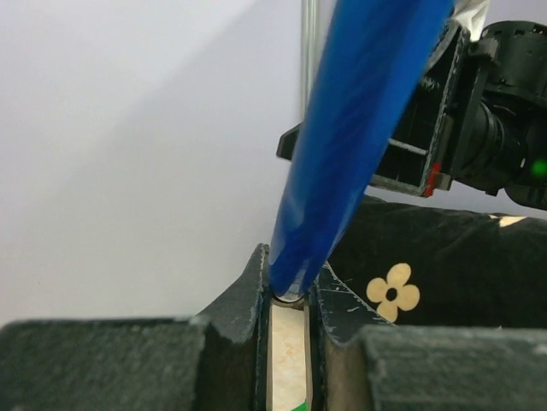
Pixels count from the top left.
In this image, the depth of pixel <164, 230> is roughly 74.4cm.
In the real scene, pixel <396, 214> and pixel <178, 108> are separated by 49.0cm, point to point.
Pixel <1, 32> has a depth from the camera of 53.2cm.
